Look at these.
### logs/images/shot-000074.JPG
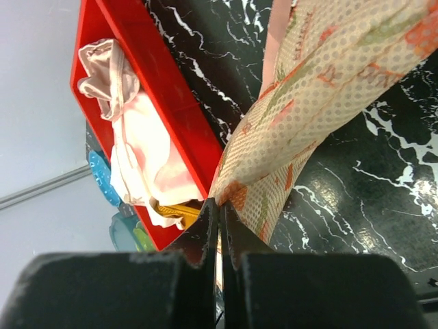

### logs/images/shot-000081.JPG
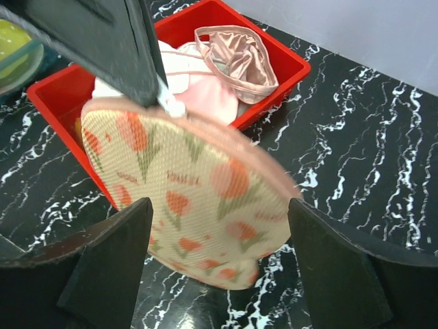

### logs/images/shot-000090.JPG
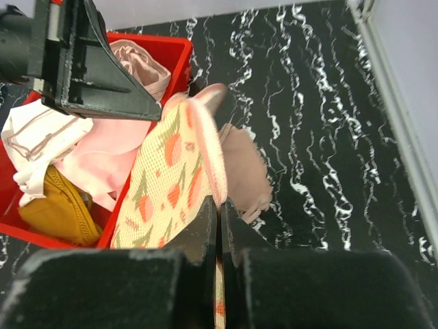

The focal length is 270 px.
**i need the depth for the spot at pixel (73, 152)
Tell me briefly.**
Close to 43 centimeters.

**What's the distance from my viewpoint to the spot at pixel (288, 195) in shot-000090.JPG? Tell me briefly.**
Close to 45 centimeters.

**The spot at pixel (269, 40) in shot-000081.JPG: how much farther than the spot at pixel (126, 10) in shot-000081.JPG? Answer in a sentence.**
I'd say 43 centimeters.

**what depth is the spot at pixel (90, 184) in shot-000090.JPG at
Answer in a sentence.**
That's 44 centimeters.

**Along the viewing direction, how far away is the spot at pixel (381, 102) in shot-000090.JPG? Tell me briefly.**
Approximately 50 centimeters.

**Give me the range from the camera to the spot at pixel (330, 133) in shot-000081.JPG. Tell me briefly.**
Maybe 54 centimeters.

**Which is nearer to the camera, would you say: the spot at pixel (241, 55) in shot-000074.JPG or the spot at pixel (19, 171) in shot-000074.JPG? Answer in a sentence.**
The spot at pixel (241, 55) in shot-000074.JPG sits closer.

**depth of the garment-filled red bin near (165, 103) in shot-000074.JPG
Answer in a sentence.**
That's 36 centimeters.

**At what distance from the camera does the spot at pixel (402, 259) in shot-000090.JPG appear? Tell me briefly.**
Close to 39 centimeters.

